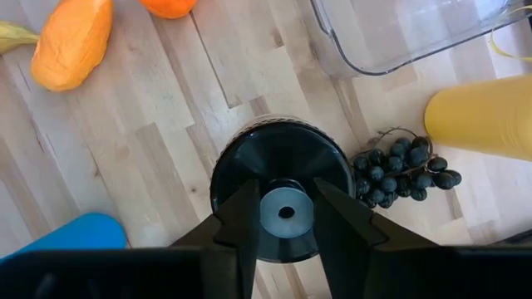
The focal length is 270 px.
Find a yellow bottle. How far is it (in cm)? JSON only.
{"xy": [477, 112], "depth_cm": 24.0}
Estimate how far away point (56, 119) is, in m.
0.321
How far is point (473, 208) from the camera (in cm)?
33.4
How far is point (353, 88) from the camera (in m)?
0.318
